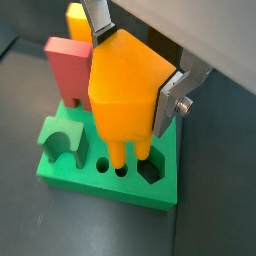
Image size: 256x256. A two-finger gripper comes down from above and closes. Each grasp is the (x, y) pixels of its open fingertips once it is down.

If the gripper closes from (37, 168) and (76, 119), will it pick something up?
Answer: Yes

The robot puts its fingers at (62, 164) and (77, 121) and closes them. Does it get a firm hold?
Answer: Yes

